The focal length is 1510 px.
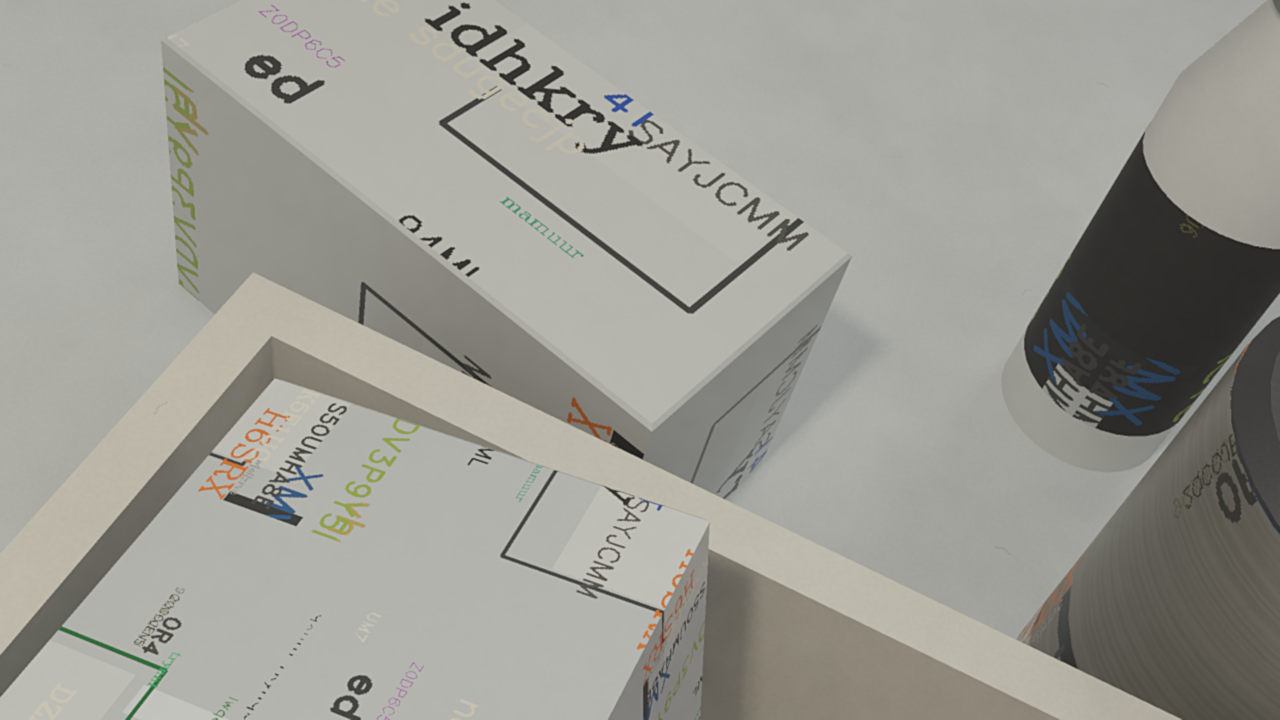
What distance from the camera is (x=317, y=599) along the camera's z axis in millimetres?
190

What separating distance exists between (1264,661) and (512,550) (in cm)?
12.2

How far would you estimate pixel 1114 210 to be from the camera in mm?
325

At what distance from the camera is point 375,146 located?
28.4cm

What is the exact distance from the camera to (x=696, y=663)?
0.218 meters

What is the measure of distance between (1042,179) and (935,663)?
0.227 m

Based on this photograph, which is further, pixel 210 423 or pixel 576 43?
pixel 576 43

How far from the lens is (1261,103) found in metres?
0.287

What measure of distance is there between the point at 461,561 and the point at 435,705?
22 millimetres

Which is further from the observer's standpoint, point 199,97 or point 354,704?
point 199,97

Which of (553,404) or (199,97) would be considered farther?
(199,97)

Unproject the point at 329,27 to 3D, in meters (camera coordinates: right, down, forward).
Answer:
(-0.062, -0.067, 0.303)

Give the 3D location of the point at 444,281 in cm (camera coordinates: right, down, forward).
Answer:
(-3.5, -1.4, 27.3)

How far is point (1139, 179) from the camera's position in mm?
315

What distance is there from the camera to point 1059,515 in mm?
354

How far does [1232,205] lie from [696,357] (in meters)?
0.115

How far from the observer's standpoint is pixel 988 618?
0.333m

